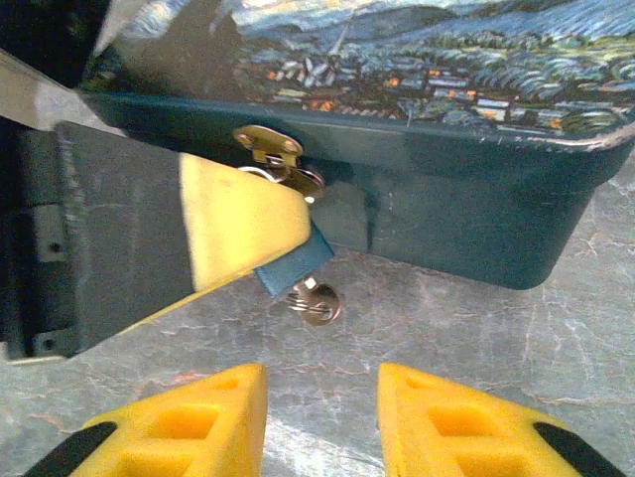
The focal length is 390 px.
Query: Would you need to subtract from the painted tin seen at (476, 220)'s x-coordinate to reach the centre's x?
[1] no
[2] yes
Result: 2
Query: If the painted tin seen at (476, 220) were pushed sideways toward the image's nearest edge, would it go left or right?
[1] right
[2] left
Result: 1
